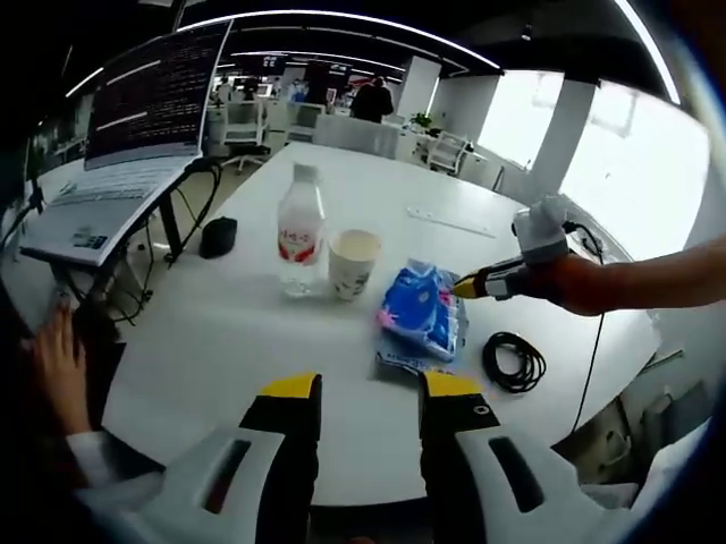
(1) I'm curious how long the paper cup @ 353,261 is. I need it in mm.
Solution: Approximately 93 mm.
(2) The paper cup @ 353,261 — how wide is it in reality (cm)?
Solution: I'd say 5.5 cm.
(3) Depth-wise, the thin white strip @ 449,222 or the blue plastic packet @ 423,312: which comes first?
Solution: The blue plastic packet sits closer.
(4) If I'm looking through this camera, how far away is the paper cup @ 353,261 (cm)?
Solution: It's roughly 27.2 cm from the lens.
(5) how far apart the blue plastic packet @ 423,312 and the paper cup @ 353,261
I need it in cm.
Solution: Straight line: 11.3 cm.
